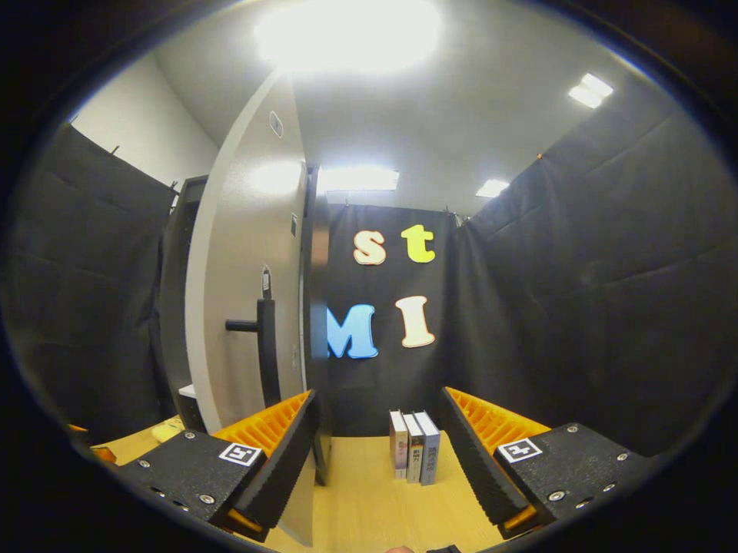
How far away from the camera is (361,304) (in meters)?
1.21

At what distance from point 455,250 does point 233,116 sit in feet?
7.68

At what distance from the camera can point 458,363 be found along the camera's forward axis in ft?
3.44

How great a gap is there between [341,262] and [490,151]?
2298 millimetres

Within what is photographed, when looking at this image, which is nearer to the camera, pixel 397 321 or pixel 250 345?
pixel 250 345

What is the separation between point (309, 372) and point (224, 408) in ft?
1.10

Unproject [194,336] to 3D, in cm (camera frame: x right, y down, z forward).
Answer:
(-10.4, 3.9, 11.5)

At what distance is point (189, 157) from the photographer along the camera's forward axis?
1931 mm

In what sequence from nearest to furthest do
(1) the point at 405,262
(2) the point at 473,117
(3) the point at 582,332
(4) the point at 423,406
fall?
1. (3) the point at 582,332
2. (4) the point at 423,406
3. (1) the point at 405,262
4. (2) the point at 473,117

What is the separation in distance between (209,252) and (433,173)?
3123 mm

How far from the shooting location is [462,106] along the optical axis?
62.18 inches

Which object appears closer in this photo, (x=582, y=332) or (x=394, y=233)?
(x=582, y=332)

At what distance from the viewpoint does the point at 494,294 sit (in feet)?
3.37

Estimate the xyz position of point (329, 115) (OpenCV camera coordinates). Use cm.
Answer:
(-38.0, -168.2, 179.6)

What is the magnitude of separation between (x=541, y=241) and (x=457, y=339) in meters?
0.65

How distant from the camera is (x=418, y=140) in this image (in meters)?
2.17

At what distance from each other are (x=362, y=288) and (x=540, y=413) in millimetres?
1038

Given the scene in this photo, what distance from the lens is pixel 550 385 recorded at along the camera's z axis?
588mm

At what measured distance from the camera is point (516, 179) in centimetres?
86.1

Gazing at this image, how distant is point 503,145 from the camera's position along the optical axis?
6.667 feet

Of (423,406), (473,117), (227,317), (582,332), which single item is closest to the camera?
(227,317)

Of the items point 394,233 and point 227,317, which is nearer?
point 227,317

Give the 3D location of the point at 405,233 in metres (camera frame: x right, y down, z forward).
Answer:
(0.215, -0.292, 1.424)
